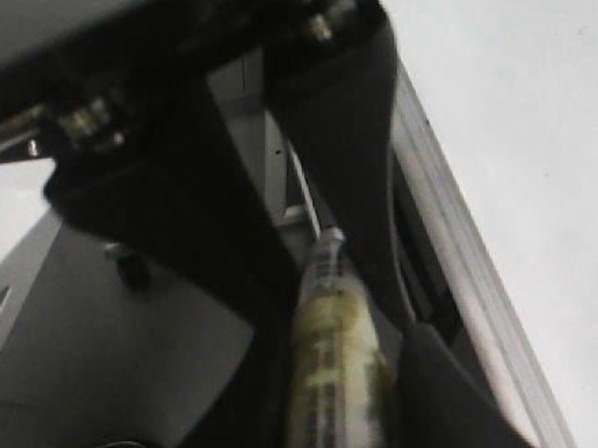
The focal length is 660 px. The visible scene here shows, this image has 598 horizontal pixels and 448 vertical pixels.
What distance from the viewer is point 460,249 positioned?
0.272 meters

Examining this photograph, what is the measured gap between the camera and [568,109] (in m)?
0.265

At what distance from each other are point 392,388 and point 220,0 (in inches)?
2.15

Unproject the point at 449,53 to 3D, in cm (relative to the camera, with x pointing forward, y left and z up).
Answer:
(30.4, -7.0, 8.0)

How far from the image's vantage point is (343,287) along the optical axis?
123mm

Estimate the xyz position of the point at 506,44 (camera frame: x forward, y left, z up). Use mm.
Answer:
(289, -93, 80)

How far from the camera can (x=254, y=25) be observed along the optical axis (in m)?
0.110

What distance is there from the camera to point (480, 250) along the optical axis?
269 mm

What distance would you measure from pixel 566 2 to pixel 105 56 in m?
0.260

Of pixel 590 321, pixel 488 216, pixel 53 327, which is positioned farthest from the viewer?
pixel 53 327

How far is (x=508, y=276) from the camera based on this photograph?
0.856 feet

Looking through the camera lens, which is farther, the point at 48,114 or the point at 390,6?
the point at 390,6

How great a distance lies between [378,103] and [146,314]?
112.5 cm

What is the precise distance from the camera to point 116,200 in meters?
0.115

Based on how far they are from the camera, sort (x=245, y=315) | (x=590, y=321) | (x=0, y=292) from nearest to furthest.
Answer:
(x=245, y=315) → (x=590, y=321) → (x=0, y=292)

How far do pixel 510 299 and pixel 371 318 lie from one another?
0.487ft

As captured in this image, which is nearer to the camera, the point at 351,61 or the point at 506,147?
the point at 351,61

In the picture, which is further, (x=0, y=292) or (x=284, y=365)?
(x=0, y=292)

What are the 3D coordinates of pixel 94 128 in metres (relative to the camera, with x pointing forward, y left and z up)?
(0.107, 0.032, 0.015)

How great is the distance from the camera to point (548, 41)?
10.96 inches

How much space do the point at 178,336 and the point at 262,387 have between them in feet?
3.625

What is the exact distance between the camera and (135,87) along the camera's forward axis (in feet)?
0.366

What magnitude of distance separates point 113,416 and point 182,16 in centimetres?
115.6
